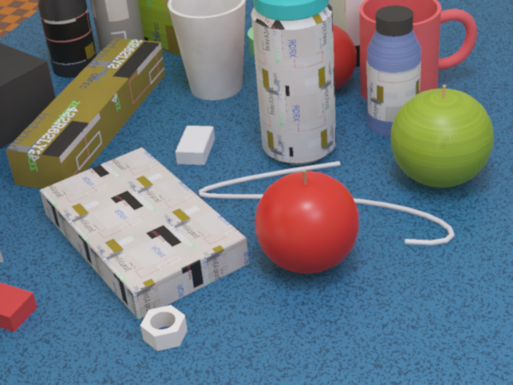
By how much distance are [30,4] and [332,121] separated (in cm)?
225.7

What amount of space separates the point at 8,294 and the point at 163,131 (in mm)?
238

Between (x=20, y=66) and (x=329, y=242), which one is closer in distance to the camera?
(x=329, y=242)

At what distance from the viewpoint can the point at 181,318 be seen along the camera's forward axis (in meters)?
0.608

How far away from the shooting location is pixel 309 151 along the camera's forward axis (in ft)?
2.461

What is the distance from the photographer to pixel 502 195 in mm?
711

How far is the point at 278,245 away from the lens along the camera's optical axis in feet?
2.041

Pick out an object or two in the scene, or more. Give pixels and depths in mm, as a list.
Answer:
- cup [211,45]: 818 mm
- box [86,114]: 784 mm

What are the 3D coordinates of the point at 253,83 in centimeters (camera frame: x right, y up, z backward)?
(-0.3, 10.3, -87.8)

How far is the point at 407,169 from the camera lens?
0.706 meters

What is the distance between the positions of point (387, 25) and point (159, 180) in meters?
0.218

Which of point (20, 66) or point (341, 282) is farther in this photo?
point (20, 66)

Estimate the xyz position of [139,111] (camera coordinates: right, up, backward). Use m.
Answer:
(-0.108, 0.074, -0.852)

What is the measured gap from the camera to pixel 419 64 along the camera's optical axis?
76.1cm

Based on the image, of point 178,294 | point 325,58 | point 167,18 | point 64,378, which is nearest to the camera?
point 64,378

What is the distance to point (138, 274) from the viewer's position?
2.063 feet

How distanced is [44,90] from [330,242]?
13.63 inches

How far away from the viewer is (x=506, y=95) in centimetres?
82.8
